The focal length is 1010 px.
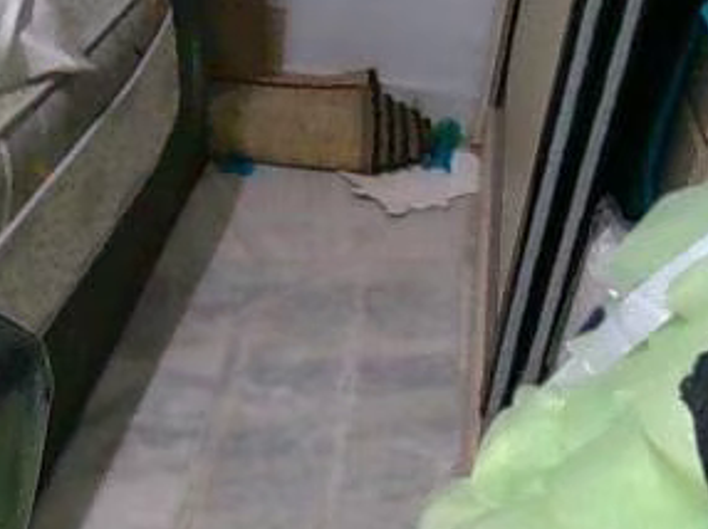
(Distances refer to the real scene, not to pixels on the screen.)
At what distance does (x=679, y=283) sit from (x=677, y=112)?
1.489 feet

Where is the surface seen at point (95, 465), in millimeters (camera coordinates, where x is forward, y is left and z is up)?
(1095, 287, -224)

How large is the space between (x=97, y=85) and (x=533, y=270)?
48.3 cm

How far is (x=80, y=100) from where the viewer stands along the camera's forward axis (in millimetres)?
1010

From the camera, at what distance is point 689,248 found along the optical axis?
0.604 meters

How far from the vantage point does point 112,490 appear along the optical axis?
1068 millimetres

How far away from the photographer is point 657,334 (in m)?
0.630

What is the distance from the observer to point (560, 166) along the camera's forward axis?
0.918 meters

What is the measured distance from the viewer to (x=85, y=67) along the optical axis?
0.990m

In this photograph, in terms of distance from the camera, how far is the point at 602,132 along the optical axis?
0.884 meters

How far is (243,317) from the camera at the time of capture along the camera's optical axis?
1.321 m

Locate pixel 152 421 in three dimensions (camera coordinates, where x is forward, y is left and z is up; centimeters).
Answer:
(115.8, 23.6, -18.4)

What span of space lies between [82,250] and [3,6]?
0.862ft

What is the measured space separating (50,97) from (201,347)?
0.417 meters

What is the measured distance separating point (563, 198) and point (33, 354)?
0.871 m

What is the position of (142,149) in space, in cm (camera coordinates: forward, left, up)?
(121.0, 25.5, 13.7)

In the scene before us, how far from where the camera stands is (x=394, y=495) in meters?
1.098
